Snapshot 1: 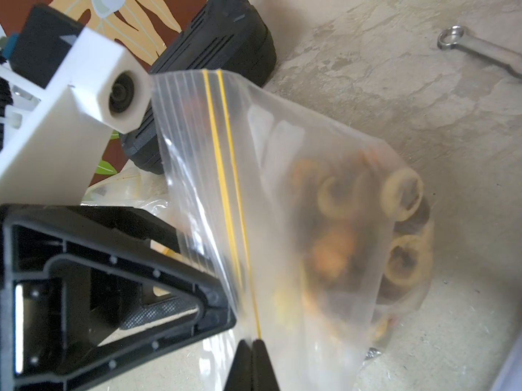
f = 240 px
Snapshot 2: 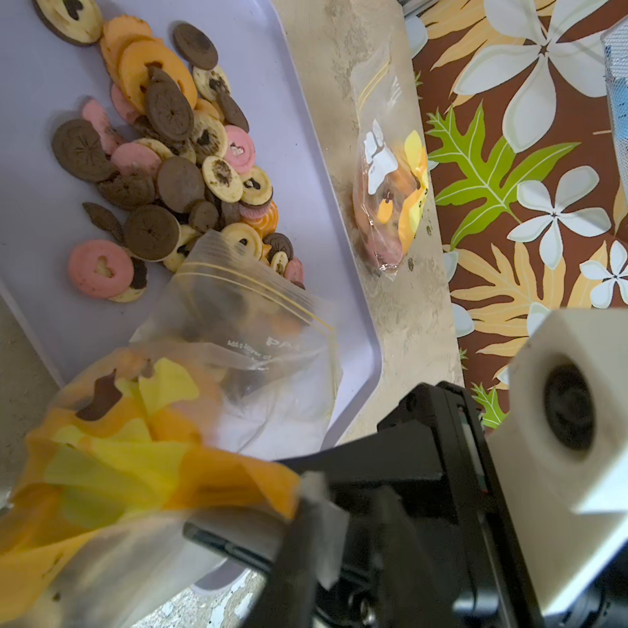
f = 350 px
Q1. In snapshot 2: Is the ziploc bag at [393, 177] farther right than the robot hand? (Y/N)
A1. Y

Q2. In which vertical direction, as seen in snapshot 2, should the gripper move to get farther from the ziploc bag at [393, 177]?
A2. down

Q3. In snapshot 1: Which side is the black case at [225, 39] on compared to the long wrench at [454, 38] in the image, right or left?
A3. left

